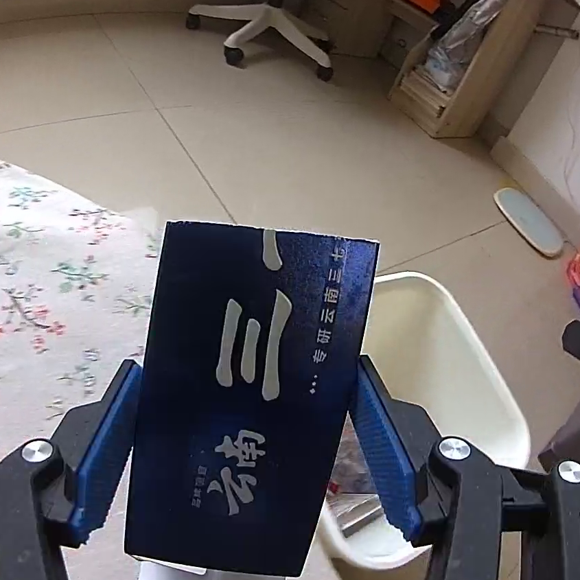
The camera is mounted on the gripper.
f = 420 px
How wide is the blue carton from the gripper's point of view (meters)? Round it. 0.06m
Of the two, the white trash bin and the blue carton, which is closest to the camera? the blue carton
